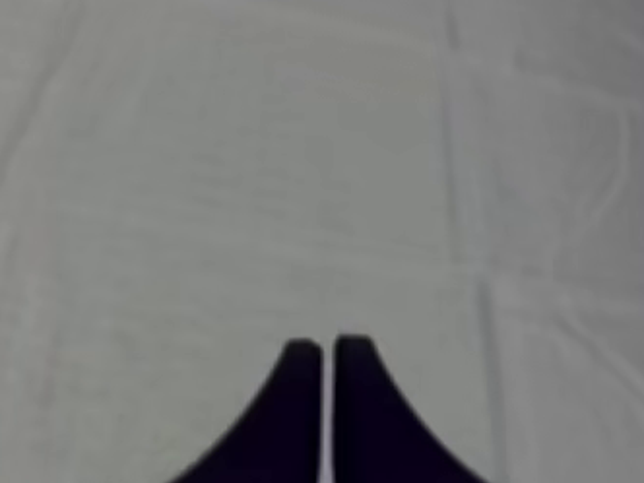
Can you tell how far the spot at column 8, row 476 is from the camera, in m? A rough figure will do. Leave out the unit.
0.25
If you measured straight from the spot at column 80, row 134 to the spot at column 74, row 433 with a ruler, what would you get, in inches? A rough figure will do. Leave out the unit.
6
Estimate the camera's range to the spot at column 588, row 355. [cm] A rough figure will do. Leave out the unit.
34
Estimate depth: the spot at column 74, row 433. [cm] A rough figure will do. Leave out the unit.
27
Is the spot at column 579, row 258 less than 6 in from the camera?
No.
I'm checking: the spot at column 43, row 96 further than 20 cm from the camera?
Yes.
